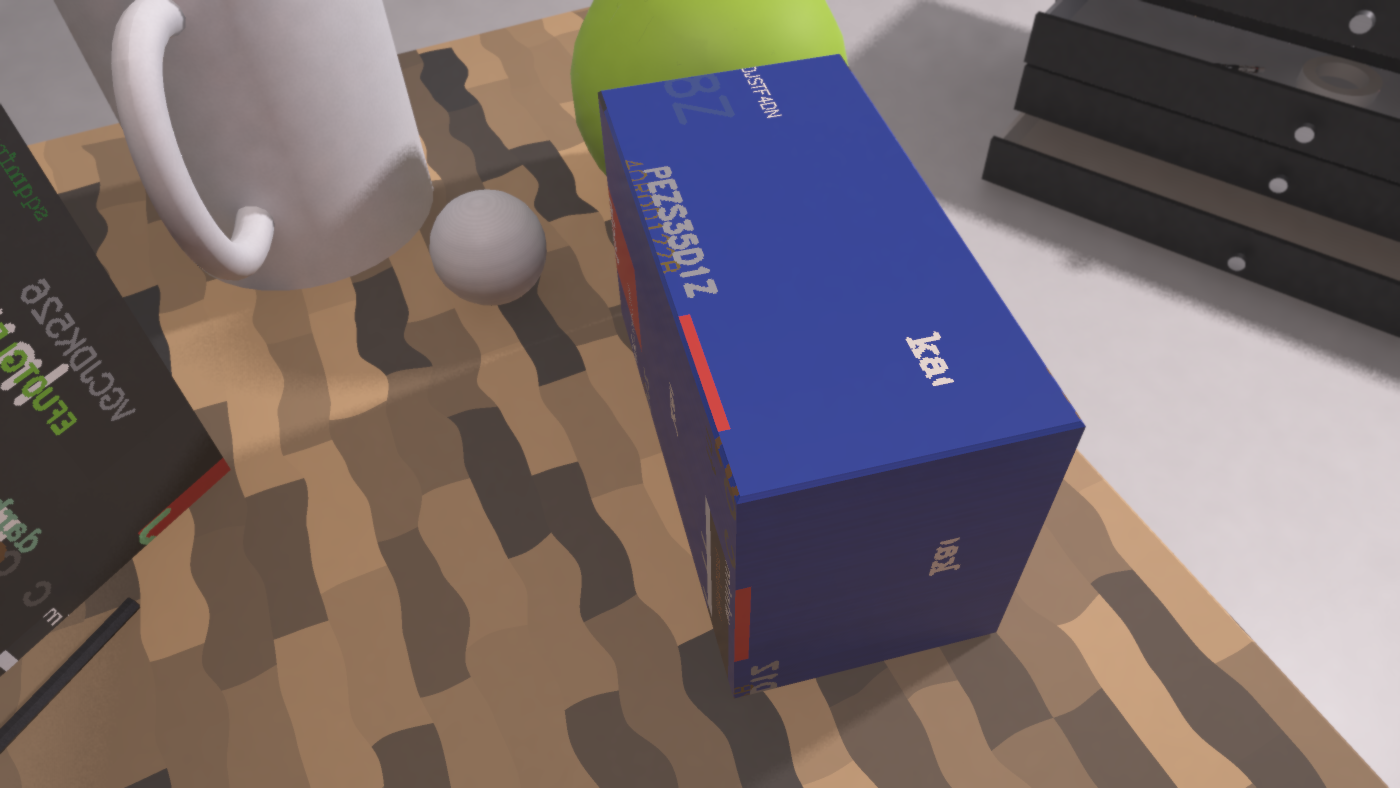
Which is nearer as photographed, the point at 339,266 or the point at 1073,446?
the point at 1073,446

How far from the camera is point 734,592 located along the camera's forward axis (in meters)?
0.18

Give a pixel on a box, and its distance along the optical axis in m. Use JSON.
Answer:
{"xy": [823, 373], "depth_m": 0.173}

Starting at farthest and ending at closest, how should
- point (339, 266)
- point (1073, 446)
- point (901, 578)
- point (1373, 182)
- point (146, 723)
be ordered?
point (1373, 182) > point (339, 266) > point (146, 723) > point (901, 578) > point (1073, 446)

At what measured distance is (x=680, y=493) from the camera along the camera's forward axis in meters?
0.23

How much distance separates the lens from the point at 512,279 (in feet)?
0.90

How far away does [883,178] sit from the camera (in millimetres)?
208

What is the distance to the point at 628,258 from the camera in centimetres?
24.0

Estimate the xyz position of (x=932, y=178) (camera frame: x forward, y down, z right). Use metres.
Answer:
(1.744, -0.378, 0.408)

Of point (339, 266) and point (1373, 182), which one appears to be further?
point (1373, 182)

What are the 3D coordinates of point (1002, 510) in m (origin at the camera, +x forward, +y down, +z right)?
(0.179, 0.021, 0.054)

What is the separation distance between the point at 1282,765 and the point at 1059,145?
1748mm

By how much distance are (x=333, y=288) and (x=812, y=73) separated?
15.7cm

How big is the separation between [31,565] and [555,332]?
5.34 inches

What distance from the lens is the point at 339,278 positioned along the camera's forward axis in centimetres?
30.0

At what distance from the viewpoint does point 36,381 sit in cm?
19.8

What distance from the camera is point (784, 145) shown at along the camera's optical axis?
217 mm

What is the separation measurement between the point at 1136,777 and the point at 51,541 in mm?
233
